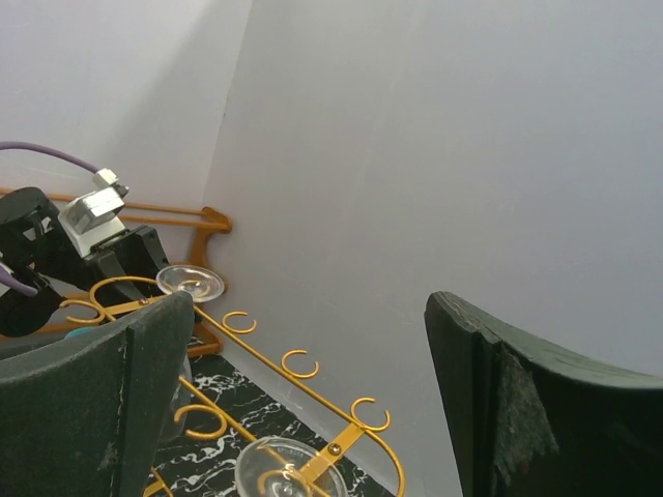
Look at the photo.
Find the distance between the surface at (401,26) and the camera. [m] It's about 0.717 metres away.
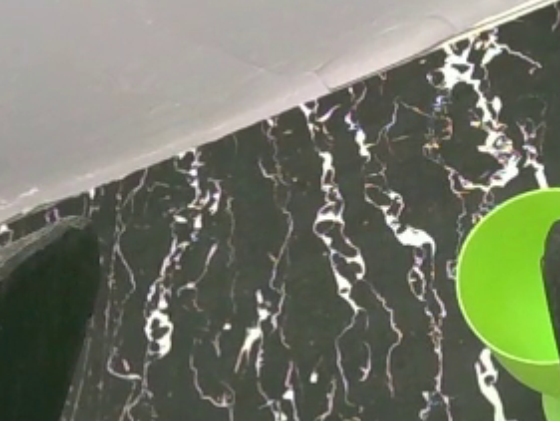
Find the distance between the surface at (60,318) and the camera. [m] It's about 0.135 metres away.
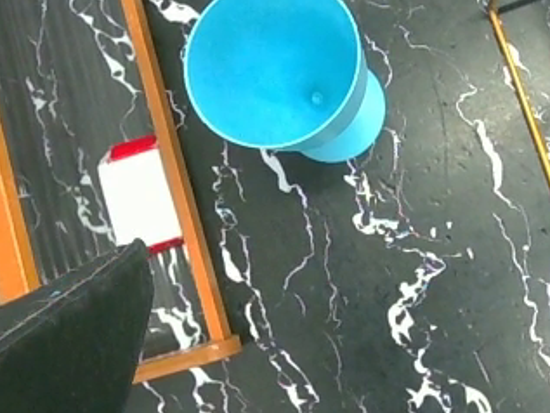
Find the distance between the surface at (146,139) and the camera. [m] It's about 0.494 metres away.
